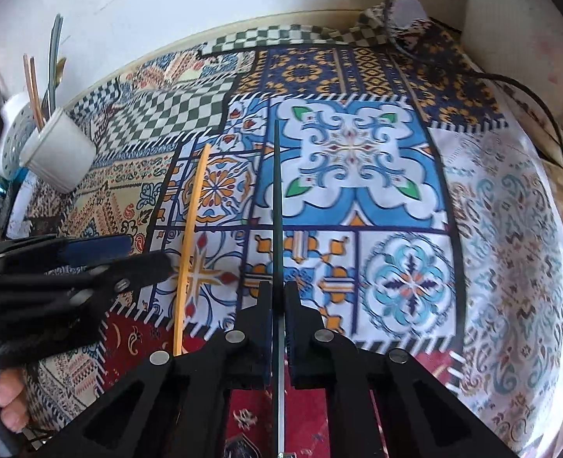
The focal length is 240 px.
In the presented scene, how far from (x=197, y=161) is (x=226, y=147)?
0.092ft

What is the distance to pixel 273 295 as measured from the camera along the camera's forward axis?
11.1 cm

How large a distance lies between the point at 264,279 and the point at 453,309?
11.7 centimetres

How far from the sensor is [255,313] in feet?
0.29

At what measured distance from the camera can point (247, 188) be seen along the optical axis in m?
0.17

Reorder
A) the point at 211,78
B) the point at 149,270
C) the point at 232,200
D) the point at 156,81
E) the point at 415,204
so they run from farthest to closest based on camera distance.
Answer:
the point at 156,81 → the point at 211,78 → the point at 232,200 → the point at 415,204 → the point at 149,270

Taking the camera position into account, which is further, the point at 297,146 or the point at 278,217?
the point at 297,146

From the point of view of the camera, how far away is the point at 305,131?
17.8 centimetres

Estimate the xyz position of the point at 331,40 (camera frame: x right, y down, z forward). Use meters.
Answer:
(0.068, -0.246, 0.238)

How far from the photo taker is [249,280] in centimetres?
13.9

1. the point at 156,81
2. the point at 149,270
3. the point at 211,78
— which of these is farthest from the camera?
the point at 156,81

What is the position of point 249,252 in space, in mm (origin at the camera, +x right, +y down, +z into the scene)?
(-19, 15, 146)

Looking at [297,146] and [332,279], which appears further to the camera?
[297,146]

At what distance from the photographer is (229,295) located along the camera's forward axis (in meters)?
0.14

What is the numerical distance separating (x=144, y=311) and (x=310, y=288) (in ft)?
0.38

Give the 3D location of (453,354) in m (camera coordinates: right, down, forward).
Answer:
(0.101, 0.073, 0.099)

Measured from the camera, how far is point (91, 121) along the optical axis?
0.965 feet

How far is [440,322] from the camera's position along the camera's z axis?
109mm

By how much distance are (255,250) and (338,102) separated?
148mm

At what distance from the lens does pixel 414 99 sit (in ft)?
0.59

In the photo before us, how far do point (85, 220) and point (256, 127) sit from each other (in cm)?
20.1

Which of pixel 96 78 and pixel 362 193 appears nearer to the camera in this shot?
pixel 362 193

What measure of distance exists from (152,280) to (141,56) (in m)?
0.39
